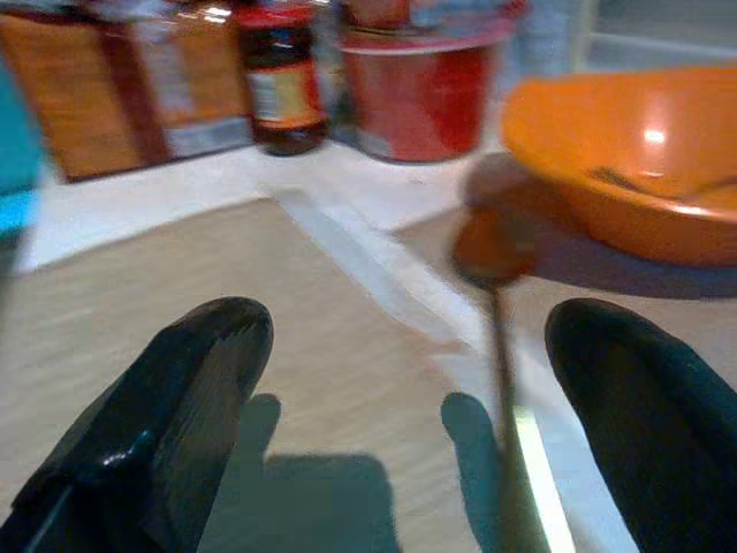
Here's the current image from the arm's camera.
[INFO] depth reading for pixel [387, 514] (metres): 0.145
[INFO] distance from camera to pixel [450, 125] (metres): 0.348
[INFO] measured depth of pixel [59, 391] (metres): 0.198
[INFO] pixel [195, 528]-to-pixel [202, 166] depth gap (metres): 0.339
